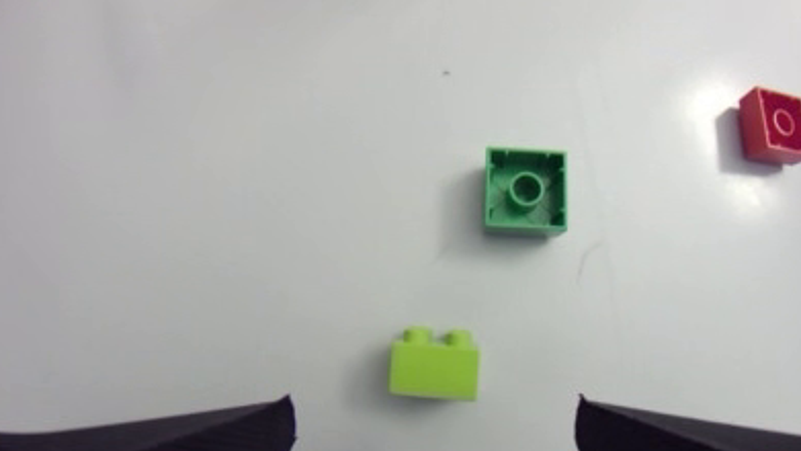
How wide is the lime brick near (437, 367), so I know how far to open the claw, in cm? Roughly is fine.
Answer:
2 cm
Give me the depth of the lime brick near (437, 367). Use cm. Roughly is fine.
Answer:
16 cm
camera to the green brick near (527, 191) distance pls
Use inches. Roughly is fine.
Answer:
7 in
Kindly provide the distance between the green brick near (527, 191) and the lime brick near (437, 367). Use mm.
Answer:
78 mm
